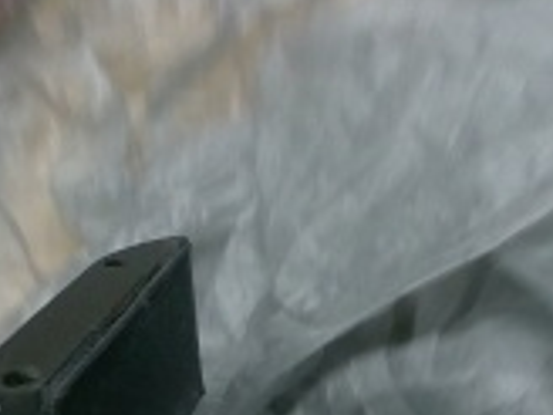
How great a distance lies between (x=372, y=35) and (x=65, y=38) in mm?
80

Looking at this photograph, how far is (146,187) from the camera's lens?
6.88 inches

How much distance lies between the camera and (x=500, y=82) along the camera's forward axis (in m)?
0.169

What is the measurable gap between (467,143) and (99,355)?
0.110 m

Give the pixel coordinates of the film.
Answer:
(450, 261)

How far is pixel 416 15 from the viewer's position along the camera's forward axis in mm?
184

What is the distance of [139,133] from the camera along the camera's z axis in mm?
182

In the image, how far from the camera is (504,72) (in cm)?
17.0

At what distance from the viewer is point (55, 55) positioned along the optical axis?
20.0cm

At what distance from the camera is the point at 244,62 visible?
0.616 feet

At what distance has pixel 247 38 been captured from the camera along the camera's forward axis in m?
0.191

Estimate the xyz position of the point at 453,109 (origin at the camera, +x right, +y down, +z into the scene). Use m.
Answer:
(0.041, -0.023, 0.168)

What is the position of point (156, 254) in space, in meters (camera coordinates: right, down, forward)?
(-0.015, 0.006, 0.097)
